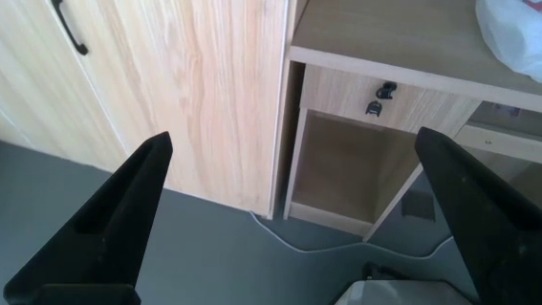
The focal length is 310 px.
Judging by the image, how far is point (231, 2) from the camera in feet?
1.498

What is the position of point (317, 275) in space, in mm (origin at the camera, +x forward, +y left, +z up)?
(934, -138, -364)

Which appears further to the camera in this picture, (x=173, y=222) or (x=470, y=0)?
(x=173, y=222)

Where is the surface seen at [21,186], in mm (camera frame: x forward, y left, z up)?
(995, 805, -111)

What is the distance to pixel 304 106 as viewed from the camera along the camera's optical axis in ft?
1.976

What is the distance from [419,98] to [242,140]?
35.6 centimetres

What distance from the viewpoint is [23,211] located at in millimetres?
949

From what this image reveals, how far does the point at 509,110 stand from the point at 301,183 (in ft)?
1.816

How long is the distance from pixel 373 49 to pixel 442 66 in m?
0.108

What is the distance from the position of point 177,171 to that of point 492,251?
83.6cm

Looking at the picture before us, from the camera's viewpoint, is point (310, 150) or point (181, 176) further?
point (310, 150)

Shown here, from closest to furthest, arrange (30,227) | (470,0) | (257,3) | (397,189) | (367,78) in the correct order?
(257,3) → (367,78) → (470,0) → (397,189) → (30,227)

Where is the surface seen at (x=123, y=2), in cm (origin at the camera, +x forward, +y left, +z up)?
(49.4, 23.3, 23.8)

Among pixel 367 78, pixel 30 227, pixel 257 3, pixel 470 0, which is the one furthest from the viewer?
pixel 30 227

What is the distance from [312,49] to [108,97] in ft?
1.514

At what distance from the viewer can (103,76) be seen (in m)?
0.637

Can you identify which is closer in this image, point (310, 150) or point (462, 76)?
point (462, 76)

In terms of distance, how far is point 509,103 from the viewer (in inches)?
19.52

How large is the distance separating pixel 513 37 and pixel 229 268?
83.0 cm

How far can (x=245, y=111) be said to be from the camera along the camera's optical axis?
624mm

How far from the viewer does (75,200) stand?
983 mm

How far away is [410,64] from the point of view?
1.622 feet

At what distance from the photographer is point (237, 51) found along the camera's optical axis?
519 mm
